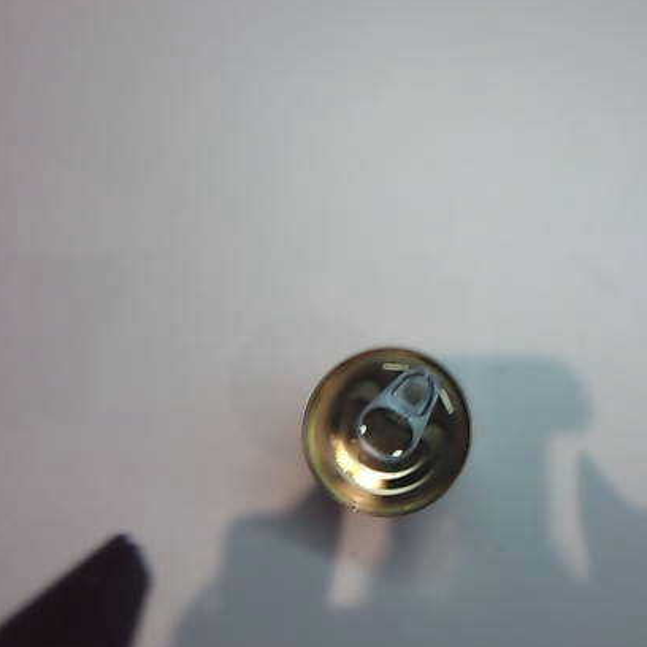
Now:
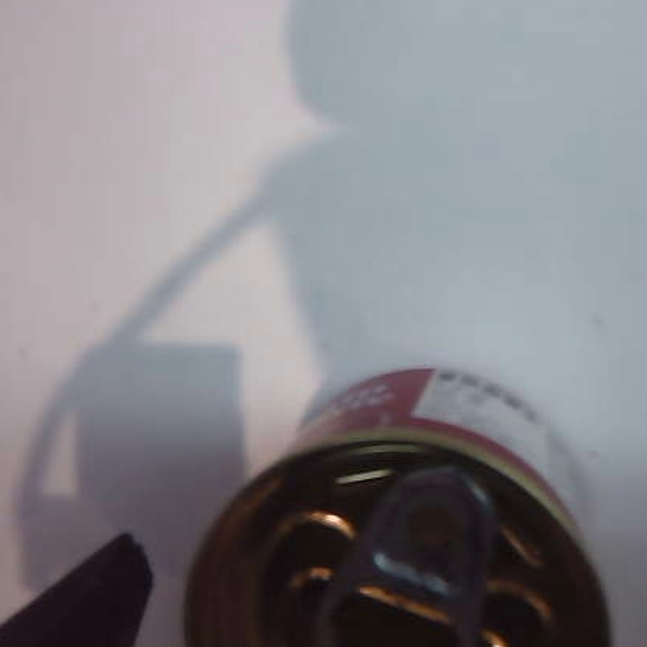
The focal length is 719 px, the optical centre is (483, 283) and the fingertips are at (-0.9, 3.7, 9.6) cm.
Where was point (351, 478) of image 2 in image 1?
[386, 366]
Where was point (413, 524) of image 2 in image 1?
[407, 388]
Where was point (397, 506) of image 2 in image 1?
[402, 381]
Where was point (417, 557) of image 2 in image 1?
[405, 401]
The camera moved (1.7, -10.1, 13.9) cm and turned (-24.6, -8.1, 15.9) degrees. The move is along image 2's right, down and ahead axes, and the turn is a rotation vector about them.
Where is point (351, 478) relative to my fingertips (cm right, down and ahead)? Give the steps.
Match in image 1: (386, 366)
Lens distortion: small
Corrected for the turn = (386, 366) rotated by (24.6, 8.1, -15.9) degrees = (470, 64)
Shift in y = 64 - 478 = -414 px
Pixels from centre = 64 - 283 = -219 px
Depth = (focal length * move down - pixels from centre * move ahead) / shift = (719 * (-10.1) - (-219) * 13.9) / (-414) = (-7261.9 - (-3044.1)) / (-414) = -4217.8 / (-414) = 10.2 cm
Right of the camera = (x - centre x) * depth / focal length = (351 - 483) * 10.2 / 719 = -1.9 cm
Down from the camera = (y - centre y) * depth / focal length = (478 - 283) * 10.2 / 719 = 2.8 cm
Offset = (right, down, depth) - fingertips = (-1.9, 2.8, 10.2) - (-0.9, 3.7, 9.6) = (-1.0, -0.9, 0.6) cm
Between the fingers? maybe
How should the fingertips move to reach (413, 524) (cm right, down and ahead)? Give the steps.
Match in image 1: (407, 388)
Lens distortion: small
Corrected for the turn = (407, 388) rotated by (24.6, 8.1, -15.9) degrees = (497, 80)
Shift in y = 80 - 524 = -444 px
Pixels from centre = 80 - 283 = -203 px
Depth = (focal length * move down - pixels from centre * move ahead) / shift = (719 * (-10.1) - (-203) * 13.9) / (-444) = (-7261.9 - (-2821.7)) / (-444) = -4440.2 / (-444) = 10.0 cm
Right of the camera = (x - centre x) * depth / focal length = (413 - 483) * 10.0 / 719 = -1.0 cm
Down from the camera = (y - centre y) * depth / focal length = (524 - 283) * 10.0 / 719 = 3.4 cm
Offset = (right, down, depth) - fingertips = (-1.0, 3.4, 10.0) - (-0.9, 3.7, 9.6) = (-0.1, -0.3, 0.4) cm
Between the fingers? maybe
